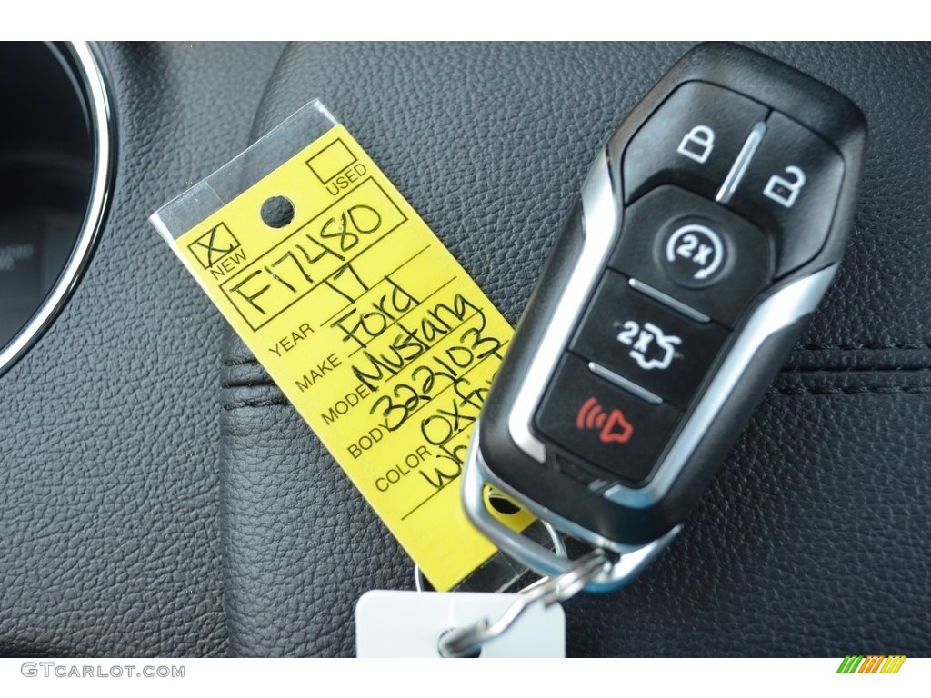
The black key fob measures 3.6 centimetres across.
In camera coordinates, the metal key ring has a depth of 20.3 centimetres.
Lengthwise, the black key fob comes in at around 8.1 centimetres.
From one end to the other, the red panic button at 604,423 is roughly 1.8 centimetres.
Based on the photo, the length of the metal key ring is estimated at 2.4 centimetres.
